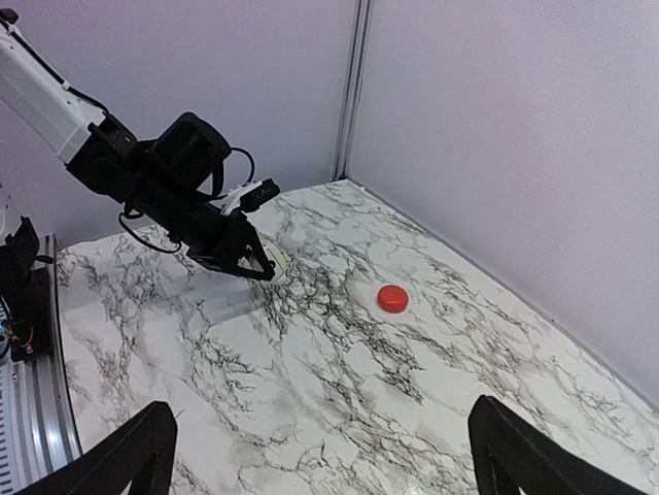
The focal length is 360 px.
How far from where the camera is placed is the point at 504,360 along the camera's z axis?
46.6 cm

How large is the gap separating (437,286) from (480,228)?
0.17 meters

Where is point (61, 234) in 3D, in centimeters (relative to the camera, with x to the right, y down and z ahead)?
(-53.3, -2.2, 59.7)

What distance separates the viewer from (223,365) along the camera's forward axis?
419mm

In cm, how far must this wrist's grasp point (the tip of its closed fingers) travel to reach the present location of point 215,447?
30.8

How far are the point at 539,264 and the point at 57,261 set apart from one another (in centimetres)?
88.2

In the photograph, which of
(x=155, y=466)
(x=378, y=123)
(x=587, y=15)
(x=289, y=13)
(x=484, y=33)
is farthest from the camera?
(x=378, y=123)

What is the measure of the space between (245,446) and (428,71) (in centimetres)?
72.6

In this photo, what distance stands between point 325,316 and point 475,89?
0.49 m

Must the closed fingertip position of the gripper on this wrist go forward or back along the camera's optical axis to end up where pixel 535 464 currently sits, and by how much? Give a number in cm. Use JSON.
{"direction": "back", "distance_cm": 3.5}

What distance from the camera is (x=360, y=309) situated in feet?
1.74

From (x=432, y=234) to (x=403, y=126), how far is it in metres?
0.25

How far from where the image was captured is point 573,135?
0.46 m

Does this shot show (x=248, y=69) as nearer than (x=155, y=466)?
No

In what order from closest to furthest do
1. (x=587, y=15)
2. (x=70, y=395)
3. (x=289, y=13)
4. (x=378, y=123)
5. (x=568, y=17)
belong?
(x=70, y=395) < (x=587, y=15) < (x=568, y=17) < (x=289, y=13) < (x=378, y=123)

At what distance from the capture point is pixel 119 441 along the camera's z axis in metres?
0.07

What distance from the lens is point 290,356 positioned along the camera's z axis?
0.45m

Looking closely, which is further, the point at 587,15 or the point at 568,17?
the point at 568,17

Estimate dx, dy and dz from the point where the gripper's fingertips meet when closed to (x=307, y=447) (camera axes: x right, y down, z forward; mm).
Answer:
(-15, 166, 249)

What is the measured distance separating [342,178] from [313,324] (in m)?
0.56

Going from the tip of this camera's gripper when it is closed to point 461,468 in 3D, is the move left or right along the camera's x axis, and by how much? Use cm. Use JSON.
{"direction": "right", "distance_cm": 16.0}

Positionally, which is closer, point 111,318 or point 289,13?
point 111,318

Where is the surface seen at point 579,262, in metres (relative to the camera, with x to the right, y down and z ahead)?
(0.446, 0.030, 0.500)

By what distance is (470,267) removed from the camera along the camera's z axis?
25.61 inches

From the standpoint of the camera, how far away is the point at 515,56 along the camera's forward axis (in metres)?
0.50

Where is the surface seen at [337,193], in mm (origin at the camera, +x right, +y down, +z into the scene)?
(40, -123, 840)

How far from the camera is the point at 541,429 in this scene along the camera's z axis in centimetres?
36.5
